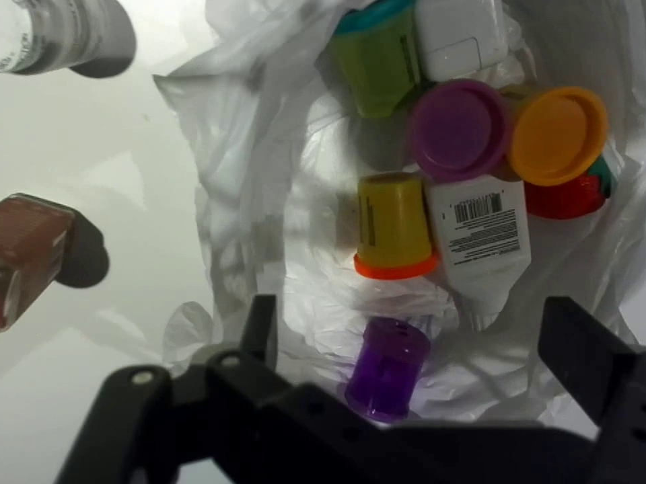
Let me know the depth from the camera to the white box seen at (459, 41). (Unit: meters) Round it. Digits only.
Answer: 0.25
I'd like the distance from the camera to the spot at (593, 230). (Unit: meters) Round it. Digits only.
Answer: 0.30
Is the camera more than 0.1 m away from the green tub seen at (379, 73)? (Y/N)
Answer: Y
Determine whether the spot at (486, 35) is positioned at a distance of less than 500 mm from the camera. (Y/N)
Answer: Y
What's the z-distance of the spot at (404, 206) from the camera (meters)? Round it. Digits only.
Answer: 0.28
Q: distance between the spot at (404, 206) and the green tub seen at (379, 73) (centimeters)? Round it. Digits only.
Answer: 8
